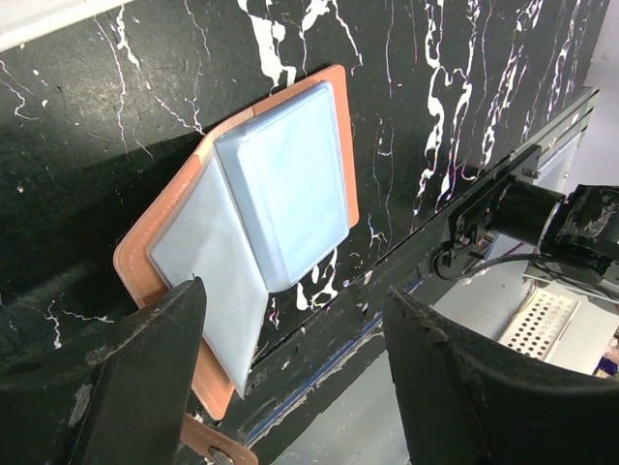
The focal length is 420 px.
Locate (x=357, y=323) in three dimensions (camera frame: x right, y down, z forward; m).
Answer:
(0.040, 0.076, 0.354)

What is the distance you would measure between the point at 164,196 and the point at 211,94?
0.056 m

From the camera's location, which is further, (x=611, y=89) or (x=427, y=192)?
(x=611, y=89)

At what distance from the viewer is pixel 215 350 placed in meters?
0.166

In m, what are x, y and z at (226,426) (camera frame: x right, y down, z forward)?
(-0.055, 0.130, 0.276)

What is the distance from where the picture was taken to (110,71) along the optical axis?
14.1 cm

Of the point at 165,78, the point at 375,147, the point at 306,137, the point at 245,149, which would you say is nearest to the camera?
the point at 165,78

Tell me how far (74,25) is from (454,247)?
38.7 cm

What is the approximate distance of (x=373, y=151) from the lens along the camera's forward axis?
272 mm

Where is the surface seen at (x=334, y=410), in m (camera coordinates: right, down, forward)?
(0.023, 0.166, 0.388)

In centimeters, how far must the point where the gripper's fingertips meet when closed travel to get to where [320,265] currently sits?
13.2

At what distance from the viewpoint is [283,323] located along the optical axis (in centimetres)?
27.4

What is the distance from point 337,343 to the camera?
34.4 cm

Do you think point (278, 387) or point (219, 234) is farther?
point (278, 387)

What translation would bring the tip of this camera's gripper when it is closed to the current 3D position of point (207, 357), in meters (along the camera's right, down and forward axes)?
(-0.034, 0.031, 0.018)

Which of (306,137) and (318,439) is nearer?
(306,137)

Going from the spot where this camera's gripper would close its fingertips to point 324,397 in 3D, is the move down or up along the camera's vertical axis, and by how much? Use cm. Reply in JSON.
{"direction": "down", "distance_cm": 12.4}

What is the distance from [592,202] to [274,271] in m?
0.338

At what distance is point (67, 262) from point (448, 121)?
284 millimetres

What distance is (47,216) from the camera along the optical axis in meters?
0.143

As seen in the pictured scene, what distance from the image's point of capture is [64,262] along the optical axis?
15.4 centimetres

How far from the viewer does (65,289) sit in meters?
0.158

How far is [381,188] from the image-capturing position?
29.7 centimetres

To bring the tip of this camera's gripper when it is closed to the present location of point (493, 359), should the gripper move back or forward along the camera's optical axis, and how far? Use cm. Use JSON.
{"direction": "back", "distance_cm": 7.0}

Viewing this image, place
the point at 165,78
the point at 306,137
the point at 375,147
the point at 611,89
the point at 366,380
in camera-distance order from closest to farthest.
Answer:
1. the point at 165,78
2. the point at 306,137
3. the point at 375,147
4. the point at 366,380
5. the point at 611,89

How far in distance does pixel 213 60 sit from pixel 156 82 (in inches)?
1.03

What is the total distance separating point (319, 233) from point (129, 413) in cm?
16.4
